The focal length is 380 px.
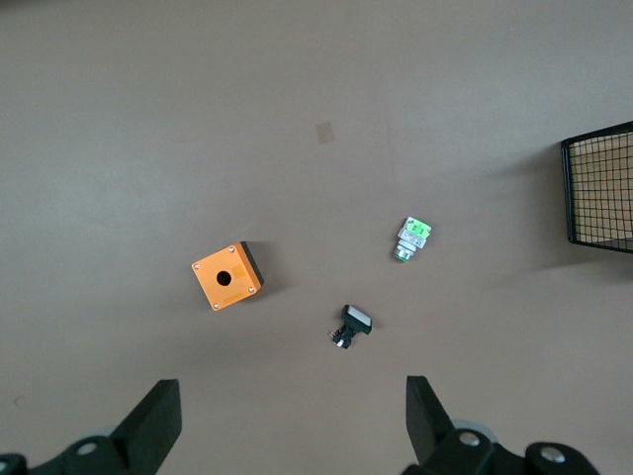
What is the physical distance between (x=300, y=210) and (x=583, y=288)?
45.8 cm

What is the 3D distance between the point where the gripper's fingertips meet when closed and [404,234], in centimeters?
43.3

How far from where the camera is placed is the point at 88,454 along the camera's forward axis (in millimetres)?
101

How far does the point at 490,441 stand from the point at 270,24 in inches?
24.14

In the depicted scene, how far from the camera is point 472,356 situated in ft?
2.011

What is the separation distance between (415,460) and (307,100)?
0.611 meters

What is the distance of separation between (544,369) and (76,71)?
2.872 ft

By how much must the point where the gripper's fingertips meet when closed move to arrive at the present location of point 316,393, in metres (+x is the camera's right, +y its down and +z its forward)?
(0.006, 0.188, 0.467)

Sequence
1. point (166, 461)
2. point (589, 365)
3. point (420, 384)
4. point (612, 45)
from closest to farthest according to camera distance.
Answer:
point (420, 384)
point (612, 45)
point (589, 365)
point (166, 461)

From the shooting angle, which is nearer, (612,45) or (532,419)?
(612,45)

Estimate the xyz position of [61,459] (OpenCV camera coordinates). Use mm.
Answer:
(-68, 58, 101)

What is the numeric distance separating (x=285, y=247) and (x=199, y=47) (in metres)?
0.331

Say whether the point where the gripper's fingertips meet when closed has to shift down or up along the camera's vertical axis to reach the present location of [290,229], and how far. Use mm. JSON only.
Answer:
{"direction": "up", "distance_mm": 82}

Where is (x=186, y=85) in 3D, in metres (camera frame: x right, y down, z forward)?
(-0.204, -0.240, 0.585)

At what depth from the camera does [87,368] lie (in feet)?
2.113

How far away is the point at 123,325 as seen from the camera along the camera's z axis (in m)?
0.632

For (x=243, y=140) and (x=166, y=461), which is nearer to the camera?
(x=243, y=140)

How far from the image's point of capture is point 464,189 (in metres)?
0.584

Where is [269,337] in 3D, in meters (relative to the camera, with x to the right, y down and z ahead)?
(-0.081, 0.156, 0.624)

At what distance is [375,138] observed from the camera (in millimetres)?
582

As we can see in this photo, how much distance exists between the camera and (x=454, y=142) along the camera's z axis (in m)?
0.577

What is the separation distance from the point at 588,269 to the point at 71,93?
85.2 cm

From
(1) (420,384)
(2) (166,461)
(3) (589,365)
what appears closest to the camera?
(1) (420,384)

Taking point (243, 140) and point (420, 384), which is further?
point (243, 140)

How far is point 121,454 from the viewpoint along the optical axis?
108 millimetres

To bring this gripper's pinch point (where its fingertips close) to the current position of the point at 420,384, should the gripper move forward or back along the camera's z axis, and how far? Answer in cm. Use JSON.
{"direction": "back", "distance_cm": 2.5}

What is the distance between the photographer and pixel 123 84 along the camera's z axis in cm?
58.9
